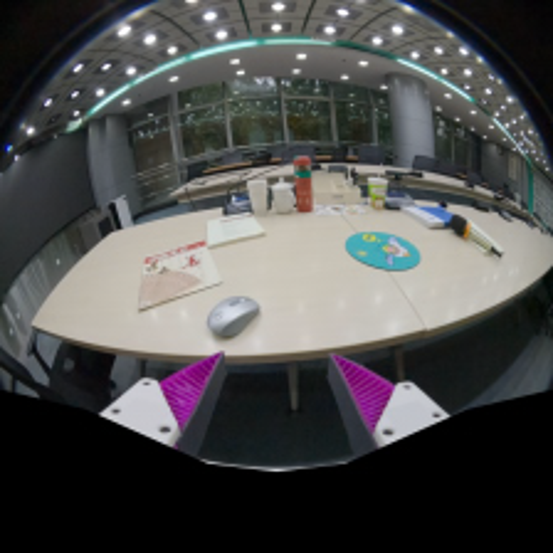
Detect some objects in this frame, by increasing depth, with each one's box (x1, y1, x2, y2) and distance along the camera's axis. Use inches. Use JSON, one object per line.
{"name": "silver computer mouse", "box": [207, 296, 259, 338], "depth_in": 13.6}
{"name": "round teal mouse pad", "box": [346, 232, 420, 272], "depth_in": 20.4}
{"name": "blue and white book", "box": [402, 205, 452, 230], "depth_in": 26.2}
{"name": "white notebook", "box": [207, 212, 264, 247], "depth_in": 28.7}
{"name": "red bottle", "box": [294, 156, 314, 212], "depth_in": 29.0}
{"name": "white mug", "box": [247, 180, 267, 215], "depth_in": 30.5}
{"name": "white mug", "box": [272, 183, 296, 215], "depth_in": 31.6}

